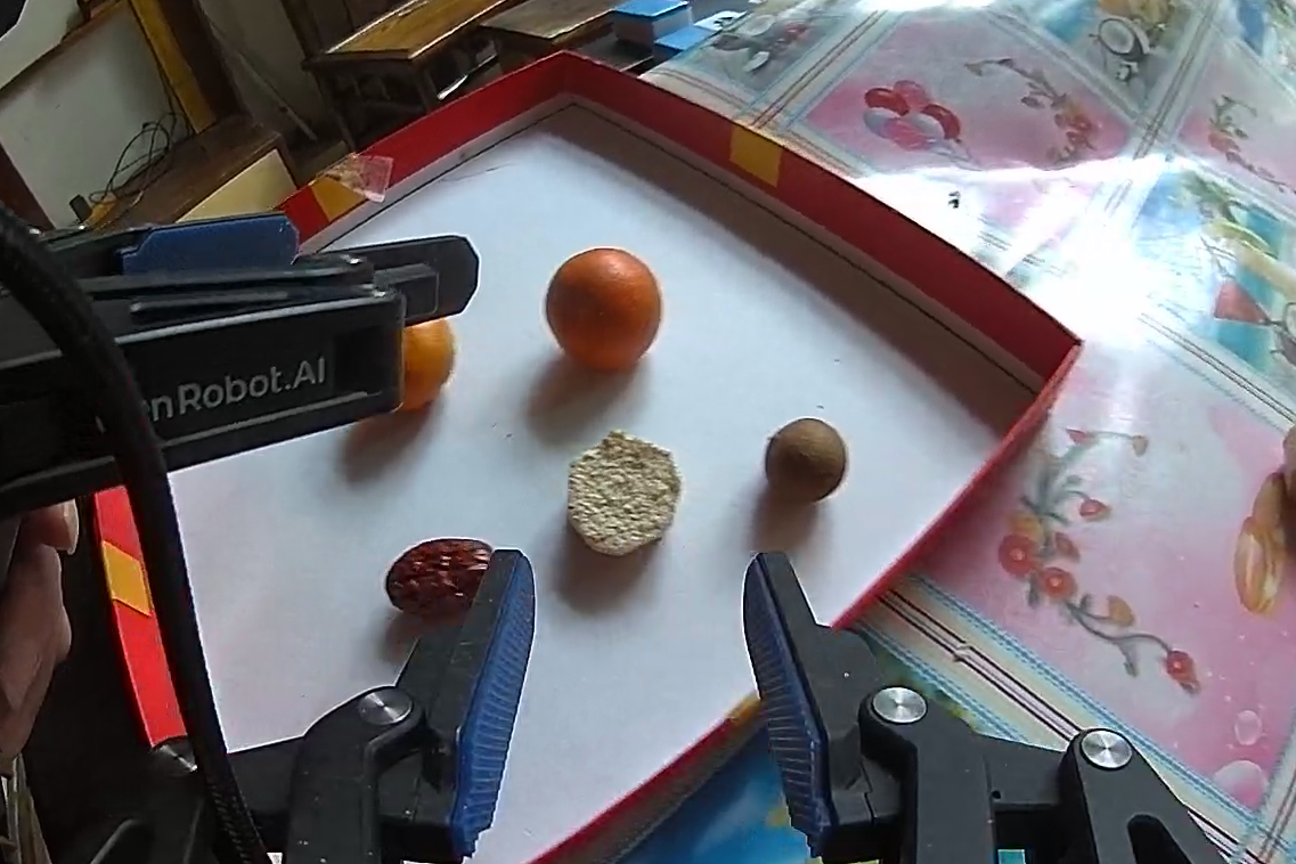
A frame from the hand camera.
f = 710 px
The round cracker near <624, 494> lies at a distance from the small brown fruit near <806, 459> of about 45 mm.
To grasp the small brown fruit near <806, 459>, the gripper must open about 21 mm.
